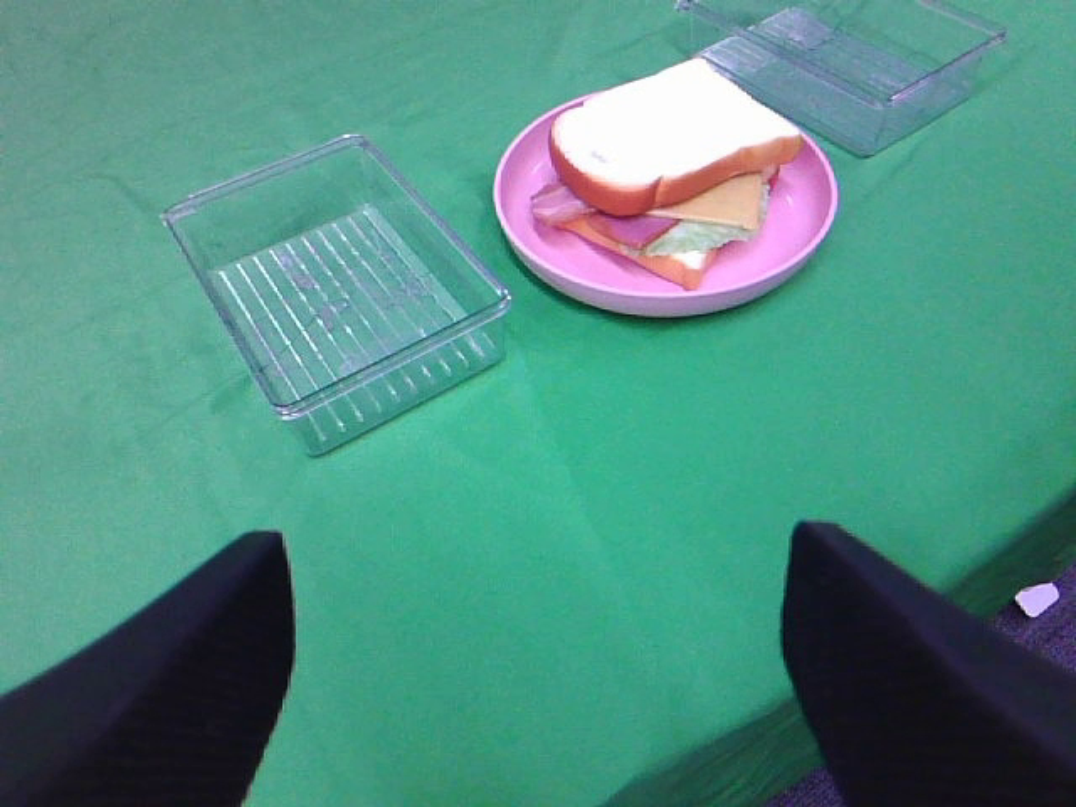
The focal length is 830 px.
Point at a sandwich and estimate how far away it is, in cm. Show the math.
Position in the image: (666, 160)
Edge pixels: (564, 112), (765, 213)
Apparent size = sqrt((765 - 564)**2 + (213 - 112)**2) = 225 px
Real size ~ 14.1 cm
Depth = focal length * real size / apparent size = 830 * 14.1 / 225 = 52.0 cm
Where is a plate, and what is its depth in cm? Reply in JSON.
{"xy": [577, 268], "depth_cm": 51.0}
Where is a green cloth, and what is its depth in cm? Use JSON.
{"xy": [540, 564], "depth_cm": 38.8}
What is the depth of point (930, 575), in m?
0.377
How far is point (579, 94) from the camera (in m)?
0.641
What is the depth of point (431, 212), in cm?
48.7
